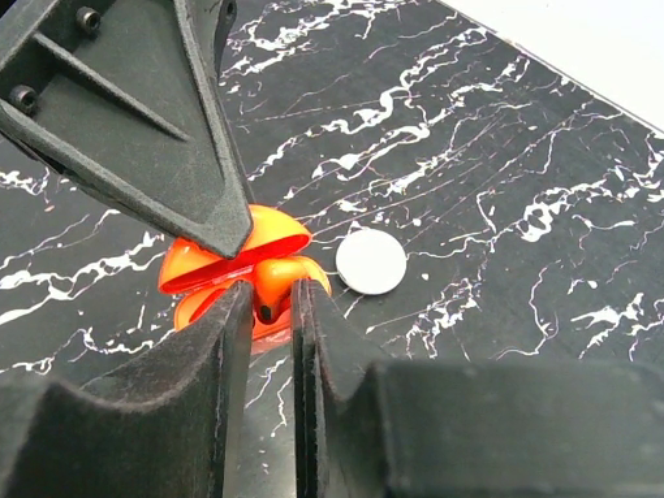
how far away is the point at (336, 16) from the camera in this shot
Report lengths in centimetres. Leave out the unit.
54.9
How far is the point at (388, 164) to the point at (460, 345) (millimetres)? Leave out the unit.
165
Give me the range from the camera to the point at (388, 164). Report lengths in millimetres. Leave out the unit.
438
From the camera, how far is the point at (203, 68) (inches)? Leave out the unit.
5.7
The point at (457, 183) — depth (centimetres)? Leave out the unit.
43.3
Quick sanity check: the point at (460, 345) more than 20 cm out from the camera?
yes
